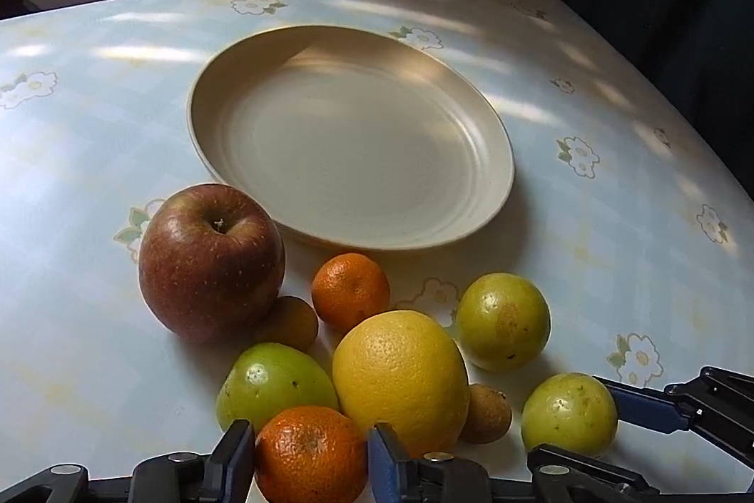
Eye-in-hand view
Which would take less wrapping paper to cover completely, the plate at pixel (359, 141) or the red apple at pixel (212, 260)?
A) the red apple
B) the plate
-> A
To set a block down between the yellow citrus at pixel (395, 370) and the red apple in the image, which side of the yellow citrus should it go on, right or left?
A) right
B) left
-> B
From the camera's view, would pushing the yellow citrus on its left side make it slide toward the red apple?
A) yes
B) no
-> B
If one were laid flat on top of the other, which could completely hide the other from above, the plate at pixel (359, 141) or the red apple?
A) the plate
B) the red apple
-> A
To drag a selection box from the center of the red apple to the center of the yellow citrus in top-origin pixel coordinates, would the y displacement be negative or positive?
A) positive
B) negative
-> A
